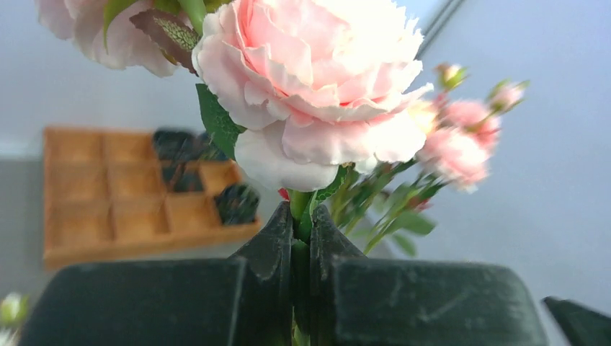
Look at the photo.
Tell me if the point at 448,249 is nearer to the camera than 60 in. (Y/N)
Y
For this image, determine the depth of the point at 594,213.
56.4 cm
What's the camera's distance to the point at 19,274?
42.5 cm
